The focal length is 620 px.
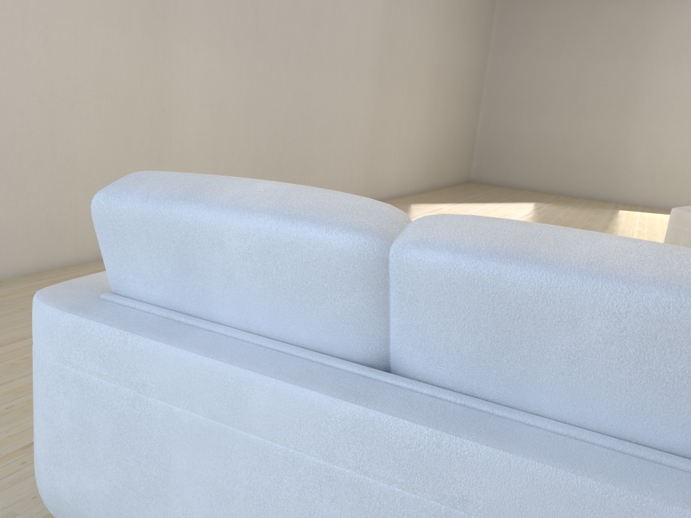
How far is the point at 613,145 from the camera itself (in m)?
10.2

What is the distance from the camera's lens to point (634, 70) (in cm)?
985

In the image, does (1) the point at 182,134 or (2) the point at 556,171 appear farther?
(2) the point at 556,171

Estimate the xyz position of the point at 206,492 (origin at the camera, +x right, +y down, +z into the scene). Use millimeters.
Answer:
(-248, 416, 1100)

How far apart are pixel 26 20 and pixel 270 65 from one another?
2172mm

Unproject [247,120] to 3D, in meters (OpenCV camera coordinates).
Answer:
(-0.75, -1.07, 4.75)

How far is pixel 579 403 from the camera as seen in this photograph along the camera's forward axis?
0.91 m

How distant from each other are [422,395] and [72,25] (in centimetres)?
306

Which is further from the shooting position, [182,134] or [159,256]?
[182,134]

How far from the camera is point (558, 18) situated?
33.4 feet

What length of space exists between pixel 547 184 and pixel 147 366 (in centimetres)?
1044

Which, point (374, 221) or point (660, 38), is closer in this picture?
point (374, 221)

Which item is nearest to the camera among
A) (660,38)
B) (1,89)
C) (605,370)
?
(605,370)

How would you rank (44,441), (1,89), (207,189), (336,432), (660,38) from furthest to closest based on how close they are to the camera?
(660,38) > (1,89) > (44,441) > (207,189) > (336,432)

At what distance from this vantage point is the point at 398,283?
3.20ft

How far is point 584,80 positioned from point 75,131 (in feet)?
29.5

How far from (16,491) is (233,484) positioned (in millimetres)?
806

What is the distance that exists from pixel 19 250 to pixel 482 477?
3.00 meters

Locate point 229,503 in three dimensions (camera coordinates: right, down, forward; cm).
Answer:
(-20, 43, 108)

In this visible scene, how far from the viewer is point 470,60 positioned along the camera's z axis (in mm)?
9829

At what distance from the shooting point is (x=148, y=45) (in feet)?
12.1

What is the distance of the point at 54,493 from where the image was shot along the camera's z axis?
4.25 feet

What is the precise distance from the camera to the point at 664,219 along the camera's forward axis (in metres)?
8.60
